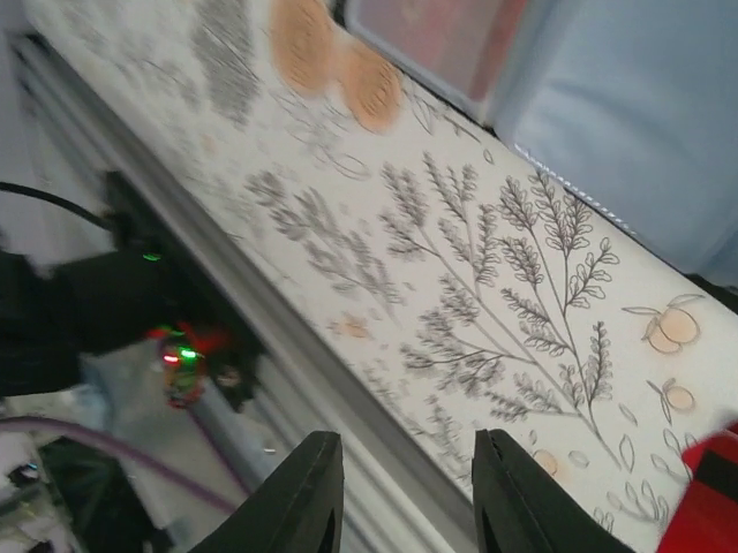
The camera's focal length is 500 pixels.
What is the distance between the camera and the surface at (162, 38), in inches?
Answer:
10.7 inches
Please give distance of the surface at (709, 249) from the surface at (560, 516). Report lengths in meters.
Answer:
0.074 meters
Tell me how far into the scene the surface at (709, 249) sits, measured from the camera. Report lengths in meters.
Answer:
0.101 meters
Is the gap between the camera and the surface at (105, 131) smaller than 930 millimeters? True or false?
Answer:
true
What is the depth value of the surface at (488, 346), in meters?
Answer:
0.165 meters
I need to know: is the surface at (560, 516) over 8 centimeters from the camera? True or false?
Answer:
false
